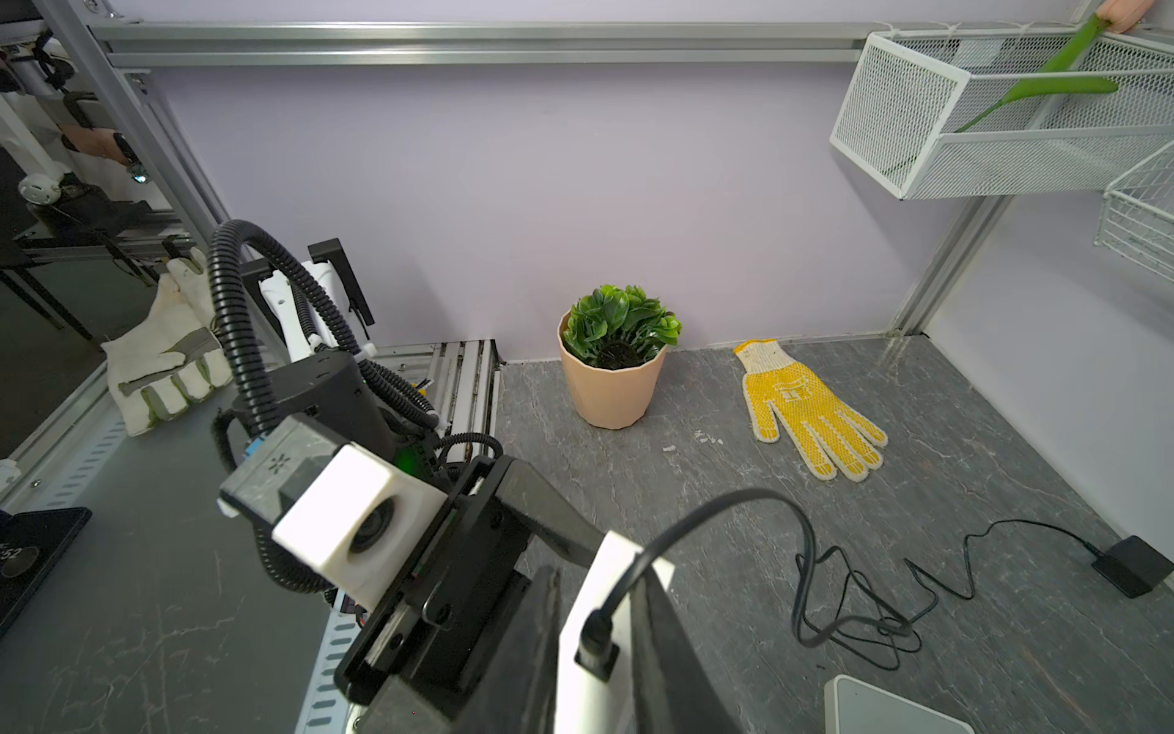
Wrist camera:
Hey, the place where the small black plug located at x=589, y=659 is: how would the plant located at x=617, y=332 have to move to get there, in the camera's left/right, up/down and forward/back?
left by 0.030 metres / down by 0.098 metres / back by 0.383 metres
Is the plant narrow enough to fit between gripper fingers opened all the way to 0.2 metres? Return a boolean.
true
